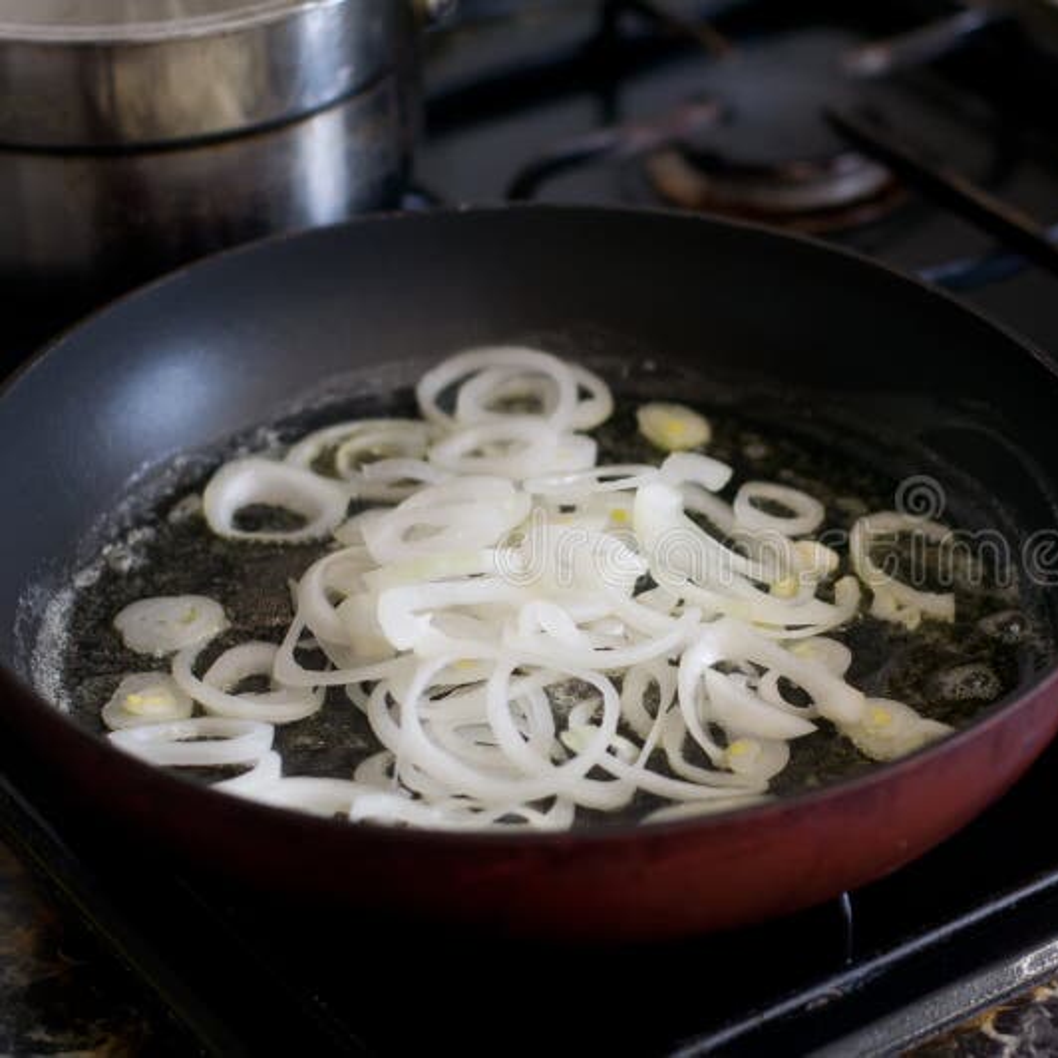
What is the true length of the burner cap @ (776, 187), not its size in pixels?
(A) 7.5 centimetres
(B) 4.7 centimetres
(C) 12.0 centimetres
(A)
Distance of the burner cap @ (776, 187) from the lens?
(A) 169.2 centimetres
(B) 80.9 centimetres
(B)
